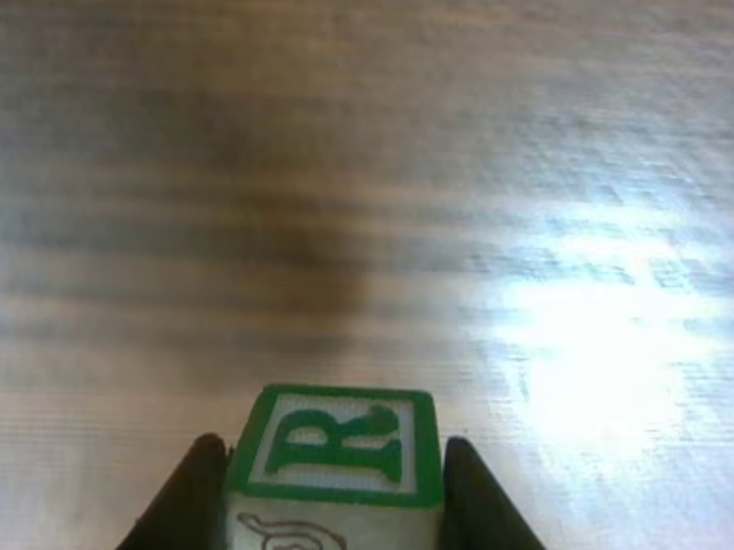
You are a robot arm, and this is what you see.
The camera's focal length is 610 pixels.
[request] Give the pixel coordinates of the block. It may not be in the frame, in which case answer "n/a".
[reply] 336,447
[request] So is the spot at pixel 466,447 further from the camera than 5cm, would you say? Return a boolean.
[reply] True
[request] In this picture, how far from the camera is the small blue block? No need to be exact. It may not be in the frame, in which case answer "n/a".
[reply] n/a
